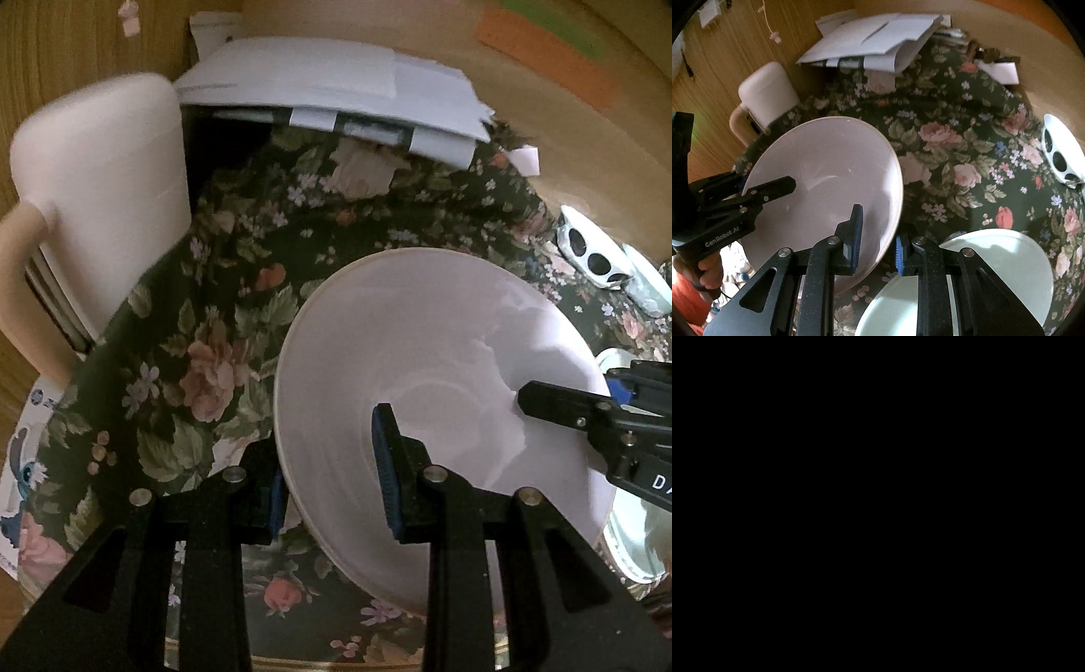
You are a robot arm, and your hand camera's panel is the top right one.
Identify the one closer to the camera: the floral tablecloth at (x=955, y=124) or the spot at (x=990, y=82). That's the spot at (x=990, y=82).
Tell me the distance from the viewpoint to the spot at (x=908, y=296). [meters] That's 0.095 m.
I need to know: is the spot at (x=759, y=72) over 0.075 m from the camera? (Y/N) Y
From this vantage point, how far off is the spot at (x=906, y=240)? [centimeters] Looks like 7.8 cm.
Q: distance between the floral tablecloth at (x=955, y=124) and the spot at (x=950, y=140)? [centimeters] About 3.4 cm, straight-line.
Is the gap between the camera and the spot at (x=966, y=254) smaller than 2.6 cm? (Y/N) N
